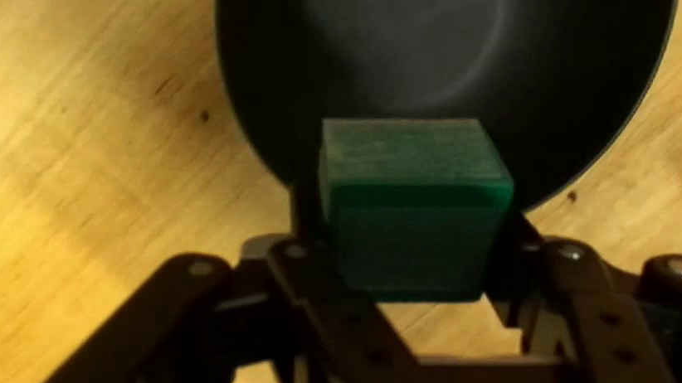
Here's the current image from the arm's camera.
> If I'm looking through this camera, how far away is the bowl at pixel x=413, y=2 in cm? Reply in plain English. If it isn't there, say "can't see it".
The bowl at pixel x=413, y=2 has a depth from the camera of 31 centimeters.
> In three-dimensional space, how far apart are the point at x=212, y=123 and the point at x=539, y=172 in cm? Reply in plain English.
The distance from the point at x=212, y=123 to the point at x=539, y=172 is 16 centimeters.
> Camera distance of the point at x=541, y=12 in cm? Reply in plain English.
In this image, the depth of the point at x=541, y=12 is roughly 31 centimeters.
